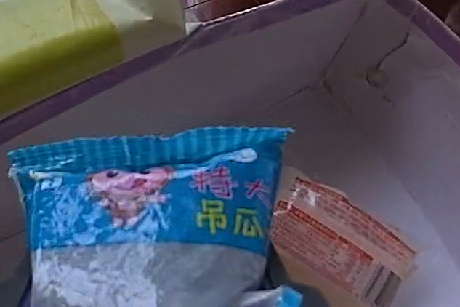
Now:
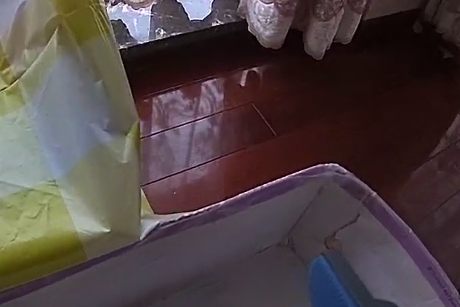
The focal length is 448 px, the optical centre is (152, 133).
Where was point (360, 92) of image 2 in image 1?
out of view
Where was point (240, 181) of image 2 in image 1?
hidden
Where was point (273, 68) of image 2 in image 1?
out of view
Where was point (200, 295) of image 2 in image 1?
hidden
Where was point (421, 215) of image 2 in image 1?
hidden
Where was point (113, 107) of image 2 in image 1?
out of view
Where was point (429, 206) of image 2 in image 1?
hidden
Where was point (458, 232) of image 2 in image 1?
hidden
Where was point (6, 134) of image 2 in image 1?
out of view
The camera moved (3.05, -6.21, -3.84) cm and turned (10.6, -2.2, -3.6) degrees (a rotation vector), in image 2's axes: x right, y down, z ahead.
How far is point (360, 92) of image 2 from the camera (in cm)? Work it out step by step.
In image 1: out of view, so can't triangulate
Estimated depth ≈ 127.6 cm
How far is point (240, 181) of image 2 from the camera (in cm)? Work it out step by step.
In image 1: hidden, so can't triangulate
Estimated depth ≈ 103.6 cm
